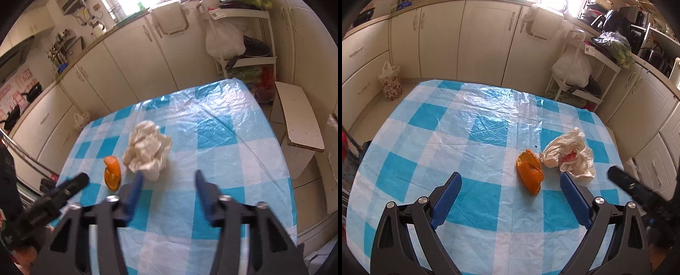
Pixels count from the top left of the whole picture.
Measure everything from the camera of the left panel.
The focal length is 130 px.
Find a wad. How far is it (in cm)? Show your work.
Pixel: (148, 148)
Edges: (128, 140), (167, 158)
Size in pixels = √((167 − 128)² + (158 − 140)²) = 43 px
Physical size ≈ 5.9 cm
Depth = focal length × physical size / size in pixels = 130 × 5.9 / 43 = 17.8 cm
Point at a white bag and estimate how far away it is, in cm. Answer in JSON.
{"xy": [226, 42], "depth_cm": 46.6}
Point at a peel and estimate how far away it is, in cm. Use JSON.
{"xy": [112, 175], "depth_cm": 18.0}
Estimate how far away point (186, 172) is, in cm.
16.8
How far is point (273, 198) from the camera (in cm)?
9.8
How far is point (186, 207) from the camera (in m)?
0.138
